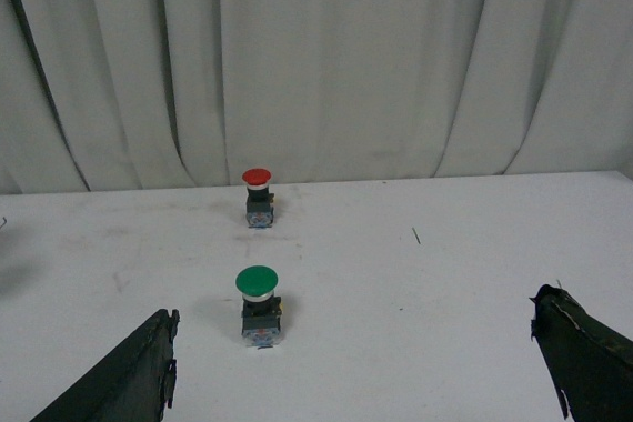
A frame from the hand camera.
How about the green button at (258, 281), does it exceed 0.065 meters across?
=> no
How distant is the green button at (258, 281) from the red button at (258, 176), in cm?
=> The distance is about 21.5 centimeters.
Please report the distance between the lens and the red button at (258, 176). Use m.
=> That's 0.578 meters.
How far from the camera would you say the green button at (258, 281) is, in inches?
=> It's roughly 15.5 inches from the lens.
